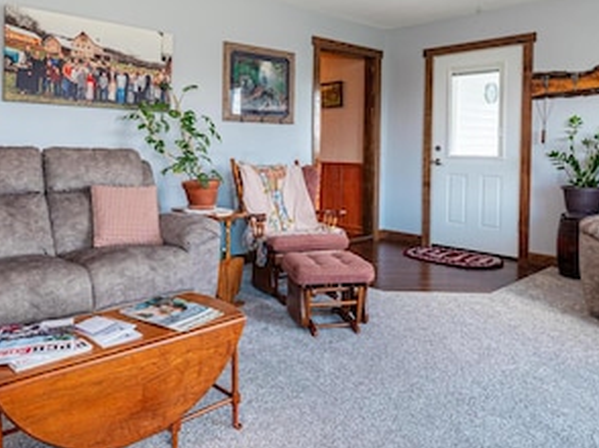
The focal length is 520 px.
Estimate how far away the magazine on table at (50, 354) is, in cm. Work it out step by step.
Endpoints: (10, 368), (90, 343)
Physical size ≈ 24.7 cm
Apparent size = √((90 - 10)² + (368 - 343)²) = 84 px
Depth = focal length × physical size / apparent size = 520 × 24.7 / 84 = 152.9 cm
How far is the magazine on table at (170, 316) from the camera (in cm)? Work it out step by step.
Endpoints: (119, 311), (221, 315)
Physical size ≈ 38.2 cm
Apparent size = √((221 - 119)² + (315 - 311)²) = 102 px
Depth = focal length × physical size / apparent size = 520 × 38.2 / 102 = 194.7 cm
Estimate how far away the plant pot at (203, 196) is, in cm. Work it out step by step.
Endpoints: (181, 186), (220, 186)
Physical size ≈ 27.9 cm
Apparent size = 220 - 181 = 39 px
Depth = focal length × physical size / apparent size = 520 × 27.9 / 39 = 372.0 cm
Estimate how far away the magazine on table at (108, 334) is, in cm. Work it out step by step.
Endpoints: (74, 325), (140, 338)
Physical size ≈ 22.7 cm
Apparent size = √((140 - 74)² + (338 - 325)²) = 67 px
Depth = focal length × physical size / apparent size = 520 × 22.7 / 67 = 176.2 cm
